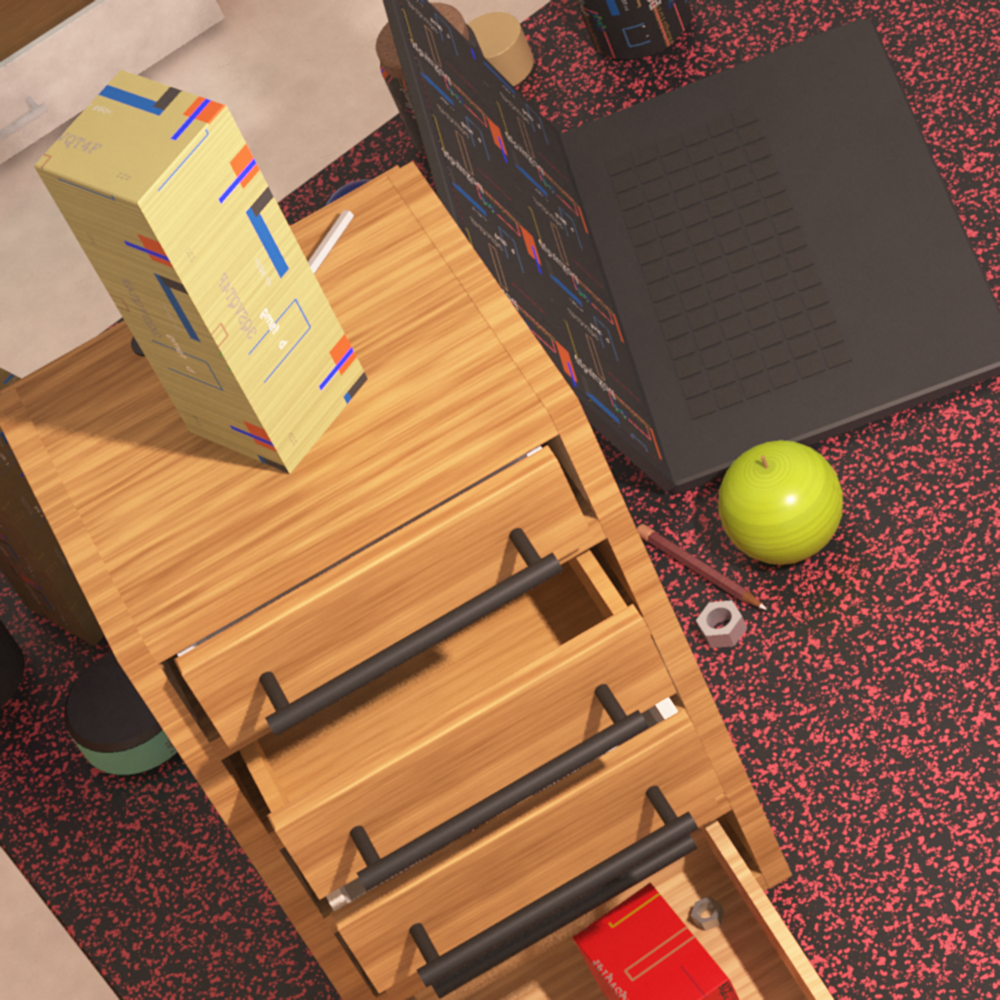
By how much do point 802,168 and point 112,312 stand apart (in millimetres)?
1570

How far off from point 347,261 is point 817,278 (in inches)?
22.38

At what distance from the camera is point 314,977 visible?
2064 millimetres

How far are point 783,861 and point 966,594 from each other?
0.722 ft

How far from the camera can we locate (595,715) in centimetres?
174.8

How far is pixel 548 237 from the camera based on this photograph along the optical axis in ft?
7.443

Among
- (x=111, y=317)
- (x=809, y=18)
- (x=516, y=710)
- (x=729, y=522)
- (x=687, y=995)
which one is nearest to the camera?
(x=516, y=710)

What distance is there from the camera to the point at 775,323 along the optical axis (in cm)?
226.6

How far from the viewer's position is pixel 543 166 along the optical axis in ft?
7.730

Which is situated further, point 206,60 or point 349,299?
point 206,60

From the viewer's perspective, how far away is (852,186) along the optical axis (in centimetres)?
232.3

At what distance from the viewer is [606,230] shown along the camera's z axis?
2.369 metres

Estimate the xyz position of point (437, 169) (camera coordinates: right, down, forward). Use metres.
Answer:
(-0.039, -0.209, 2.149)

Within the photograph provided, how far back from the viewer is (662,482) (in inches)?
86.66

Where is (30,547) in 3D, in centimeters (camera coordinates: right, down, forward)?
(-30.5, 3.1, 220.9)

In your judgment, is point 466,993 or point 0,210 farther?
point 0,210

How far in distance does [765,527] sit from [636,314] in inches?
10.29
